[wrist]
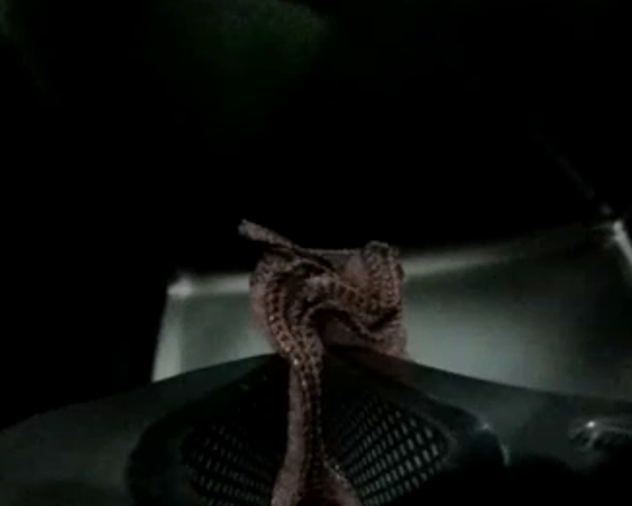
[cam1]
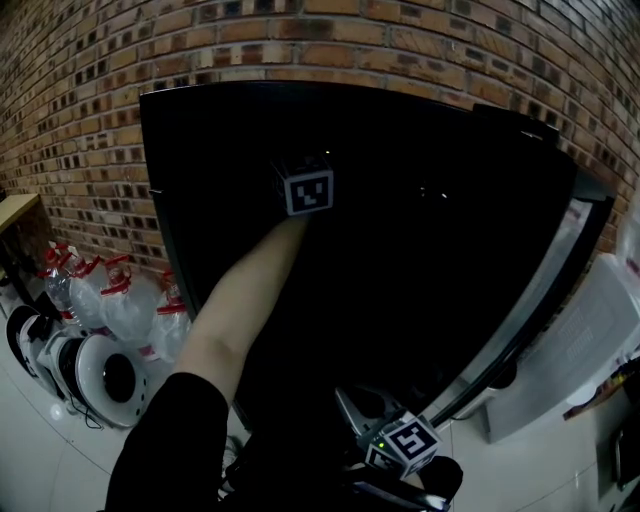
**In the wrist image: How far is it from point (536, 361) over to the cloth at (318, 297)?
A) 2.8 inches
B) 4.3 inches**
B) 4.3 inches

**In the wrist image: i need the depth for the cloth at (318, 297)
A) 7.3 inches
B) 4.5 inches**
B) 4.5 inches

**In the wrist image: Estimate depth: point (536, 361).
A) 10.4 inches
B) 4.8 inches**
B) 4.8 inches

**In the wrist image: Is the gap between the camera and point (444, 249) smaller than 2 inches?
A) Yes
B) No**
B) No

